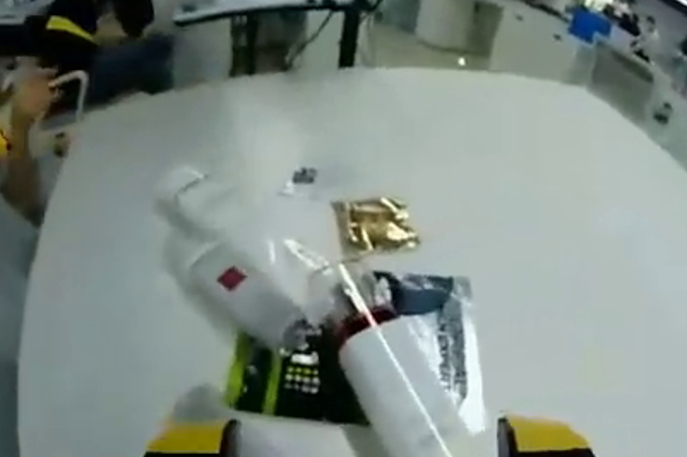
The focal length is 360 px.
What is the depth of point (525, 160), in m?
0.434
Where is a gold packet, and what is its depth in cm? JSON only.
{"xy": [370, 223], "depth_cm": 30.9}
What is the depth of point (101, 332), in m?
0.204
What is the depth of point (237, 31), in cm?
147.0
